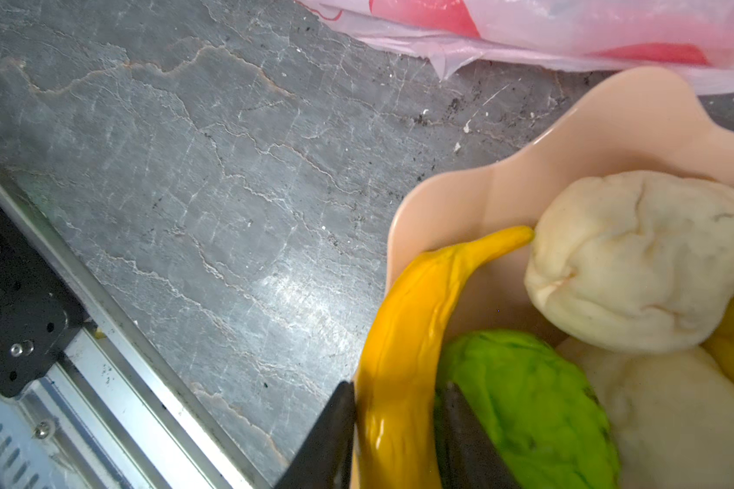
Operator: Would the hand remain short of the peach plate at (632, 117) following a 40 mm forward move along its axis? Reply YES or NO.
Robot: YES.
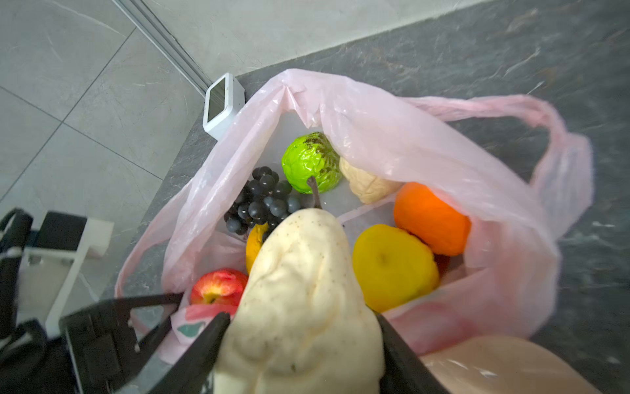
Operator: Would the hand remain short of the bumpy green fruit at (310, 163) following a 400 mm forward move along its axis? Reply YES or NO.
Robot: NO.
